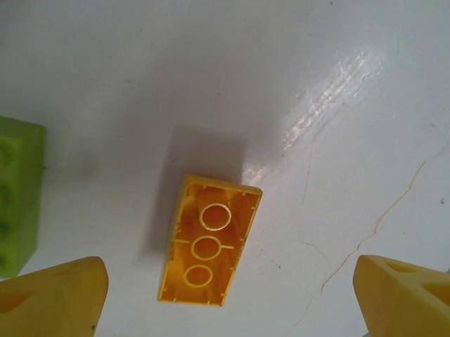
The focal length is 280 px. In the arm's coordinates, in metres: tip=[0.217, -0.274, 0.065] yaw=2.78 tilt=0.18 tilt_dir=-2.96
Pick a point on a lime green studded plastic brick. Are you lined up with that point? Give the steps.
Lime green studded plastic brick: pixel (22, 138)
Where the gripper would land: (220, 230)
Offset right in the image ≈ -0.068 m
Offset up in the image ≈ 0.043 m
Image right, in the arm's axes = (cos(yaw), sin(yaw)) = (cos(2.78), sin(2.78)) = (-0.935, 0.354)
Image up, in the arm's axes = (-sin(yaw), cos(yaw)) = (-0.354, -0.935)
Move = offset right * image right + offset up * image up = -0.068 * (-0.935, 0.354) + 0.043 * (-0.354, -0.935) = (0.048, -0.064) m
Target = tip + move = (0.217, -0.274) + (0.048, -0.064) = (0.265, -0.338) m
Distance to move = sqrt(0.048^2 + (-0.064)^2) = 0.080 m
Lined up (within 0.02 m)? 0.080 >= 0.02, so no
